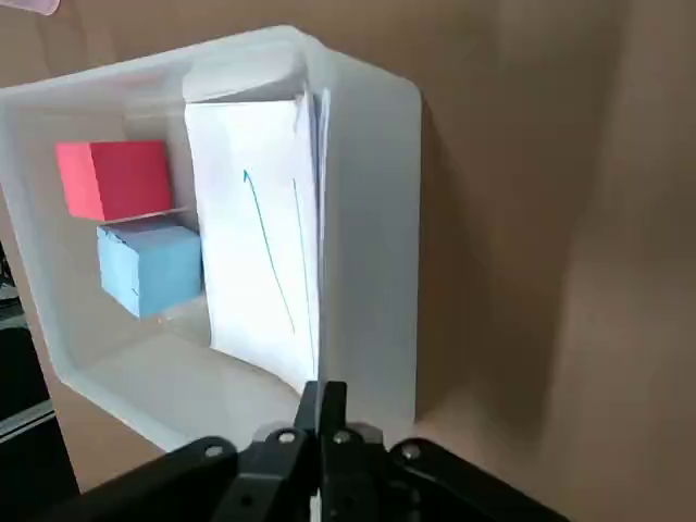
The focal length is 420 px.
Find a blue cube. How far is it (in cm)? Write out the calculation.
Position in the image: (150, 265)
Opposite edges: (101, 274), (202, 259)
Span in the image = √((202 - 101)² + (274 - 259)²) = 102 px
Real span ≈ 8.5 cm
Depth = focal length · real span / span in the image = 420 · 8.5 / 102 = 35.0 cm
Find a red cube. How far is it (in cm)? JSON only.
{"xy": [115, 177], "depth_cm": 33.1}
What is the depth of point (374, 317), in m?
0.208
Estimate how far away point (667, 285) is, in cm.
18.4
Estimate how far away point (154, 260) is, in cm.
33.1
